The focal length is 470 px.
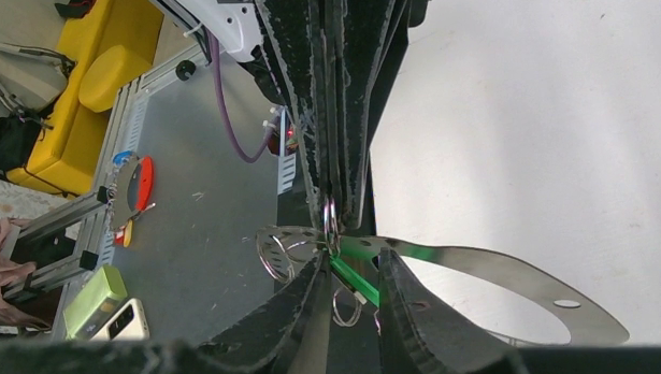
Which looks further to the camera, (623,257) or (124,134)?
(124,134)

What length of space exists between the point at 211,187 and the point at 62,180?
2.025 m

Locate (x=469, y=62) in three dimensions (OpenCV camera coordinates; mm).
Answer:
(159, -141, 525)

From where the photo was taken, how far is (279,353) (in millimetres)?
71

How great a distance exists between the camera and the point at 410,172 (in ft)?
1.645

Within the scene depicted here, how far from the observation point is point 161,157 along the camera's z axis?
81.3cm

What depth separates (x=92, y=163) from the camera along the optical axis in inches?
93.90

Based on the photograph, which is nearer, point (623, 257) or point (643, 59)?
point (623, 257)

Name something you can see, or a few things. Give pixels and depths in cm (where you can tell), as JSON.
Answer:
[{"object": "key", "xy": [354, 277]}, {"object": "grey platform", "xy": [192, 221], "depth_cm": 68.0}]

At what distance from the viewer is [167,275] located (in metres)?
0.657

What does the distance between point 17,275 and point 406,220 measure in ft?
2.515

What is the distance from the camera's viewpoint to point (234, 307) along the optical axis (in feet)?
1.827

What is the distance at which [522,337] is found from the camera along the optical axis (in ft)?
1.185

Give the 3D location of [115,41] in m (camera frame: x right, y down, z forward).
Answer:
(-1.227, -0.833, 2.755)

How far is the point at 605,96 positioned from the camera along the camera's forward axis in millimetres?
414

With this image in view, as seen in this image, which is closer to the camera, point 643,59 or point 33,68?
point 643,59

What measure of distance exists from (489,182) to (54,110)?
2573 millimetres

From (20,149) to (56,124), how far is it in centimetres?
20.4
